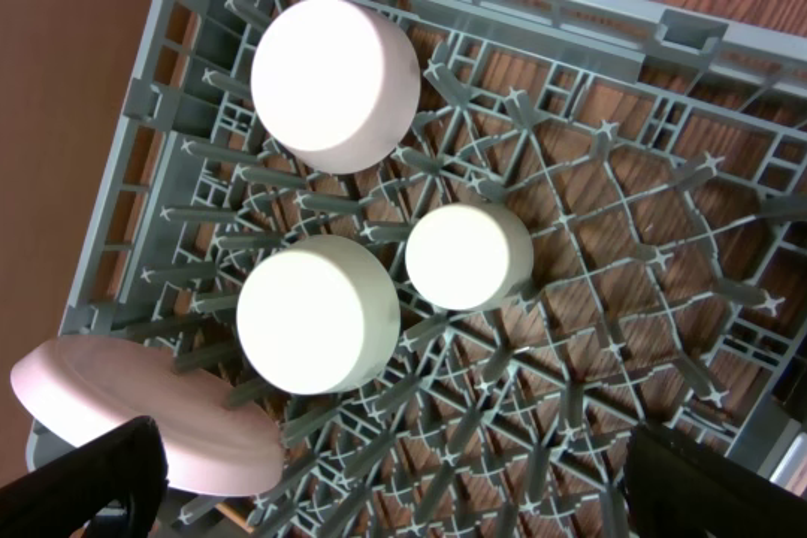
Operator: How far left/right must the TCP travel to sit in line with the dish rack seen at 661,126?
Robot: 0.174 m right.
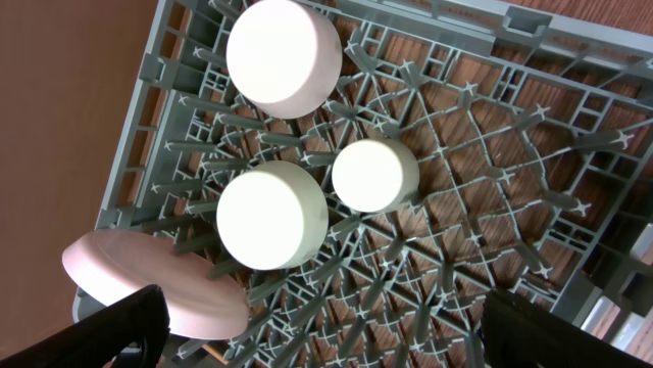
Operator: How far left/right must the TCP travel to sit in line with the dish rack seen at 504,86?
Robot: 0.174 m right.
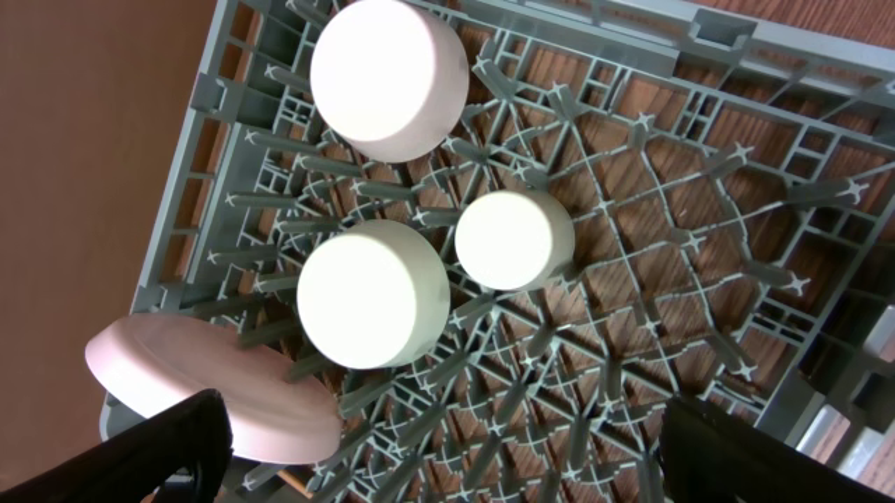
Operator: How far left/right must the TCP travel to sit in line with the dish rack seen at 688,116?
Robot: 0.173 m right.
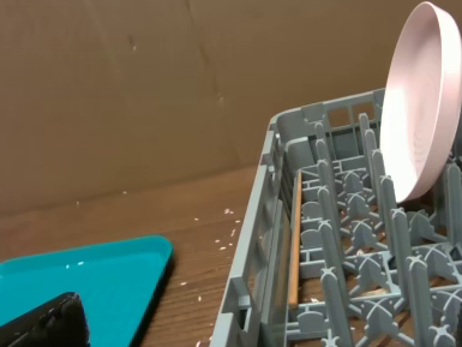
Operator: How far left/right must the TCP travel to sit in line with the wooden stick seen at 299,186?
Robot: 0.034 m right.
